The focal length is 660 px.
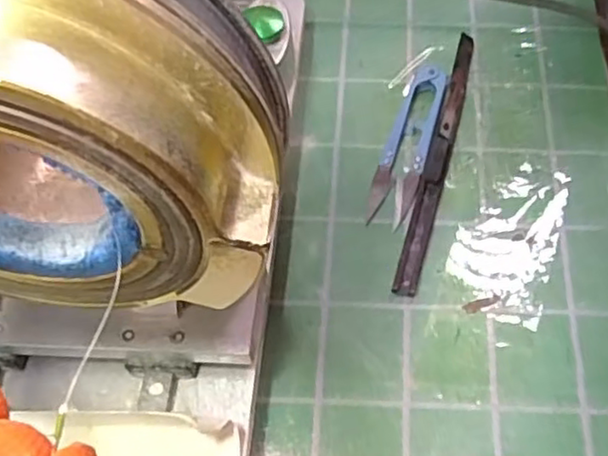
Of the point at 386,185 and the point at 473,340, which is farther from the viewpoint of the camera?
the point at 386,185

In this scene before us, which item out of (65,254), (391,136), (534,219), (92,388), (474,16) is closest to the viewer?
(65,254)

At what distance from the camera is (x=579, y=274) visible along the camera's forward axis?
306 mm

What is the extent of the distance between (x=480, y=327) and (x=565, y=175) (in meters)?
0.102

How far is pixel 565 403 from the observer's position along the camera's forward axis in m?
0.270

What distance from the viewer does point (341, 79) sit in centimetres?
38.7

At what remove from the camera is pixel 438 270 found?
31.3cm

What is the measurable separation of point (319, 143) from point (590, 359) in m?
0.181

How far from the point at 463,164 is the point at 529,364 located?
0.117m

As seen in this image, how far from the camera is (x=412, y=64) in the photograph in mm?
388

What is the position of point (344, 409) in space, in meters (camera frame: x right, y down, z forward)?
(0.019, 0.080, 0.280)

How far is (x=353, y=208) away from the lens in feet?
1.107

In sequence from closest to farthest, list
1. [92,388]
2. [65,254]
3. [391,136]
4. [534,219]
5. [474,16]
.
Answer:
[65,254]
[92,388]
[534,219]
[391,136]
[474,16]

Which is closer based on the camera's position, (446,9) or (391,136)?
(391,136)

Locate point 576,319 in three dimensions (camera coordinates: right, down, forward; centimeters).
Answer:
(12.7, 4.3, 29.2)

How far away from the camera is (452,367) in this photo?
28.5cm

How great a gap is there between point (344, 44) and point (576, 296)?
206 mm

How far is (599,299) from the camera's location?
0.297m

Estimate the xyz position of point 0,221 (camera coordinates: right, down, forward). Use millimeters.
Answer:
(-81, -1, 188)

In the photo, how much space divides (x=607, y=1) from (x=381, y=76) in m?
0.428

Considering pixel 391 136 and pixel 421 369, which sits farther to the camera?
pixel 391 136

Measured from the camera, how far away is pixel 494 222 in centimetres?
32.8

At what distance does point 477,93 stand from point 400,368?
0.173 metres
